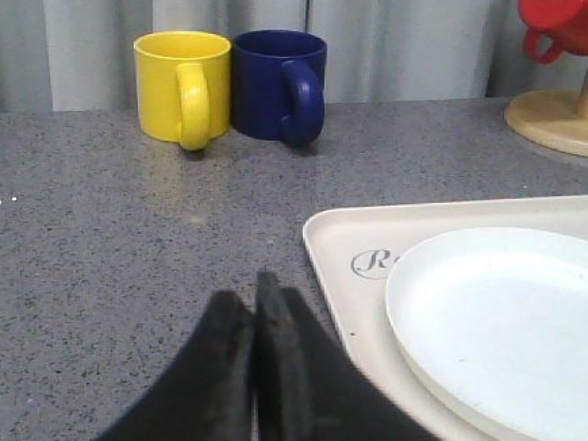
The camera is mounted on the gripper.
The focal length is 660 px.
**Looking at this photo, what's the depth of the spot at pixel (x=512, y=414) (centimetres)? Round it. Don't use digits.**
Thirty-four centimetres

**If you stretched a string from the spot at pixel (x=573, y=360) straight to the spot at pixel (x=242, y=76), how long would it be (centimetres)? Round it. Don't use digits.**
Thirty-six centimetres

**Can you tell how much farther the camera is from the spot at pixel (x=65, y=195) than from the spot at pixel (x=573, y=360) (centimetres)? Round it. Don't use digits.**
Thirteen centimetres

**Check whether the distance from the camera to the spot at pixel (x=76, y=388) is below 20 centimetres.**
No

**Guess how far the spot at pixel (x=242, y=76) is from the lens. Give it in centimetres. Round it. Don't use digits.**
Fifty-nine centimetres

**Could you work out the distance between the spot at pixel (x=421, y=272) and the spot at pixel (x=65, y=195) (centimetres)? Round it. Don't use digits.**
Twenty-eight centimetres

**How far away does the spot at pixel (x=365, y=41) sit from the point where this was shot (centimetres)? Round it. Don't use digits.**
Sixty-eight centimetres

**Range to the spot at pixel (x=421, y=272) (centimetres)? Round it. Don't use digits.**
Forty-three centimetres

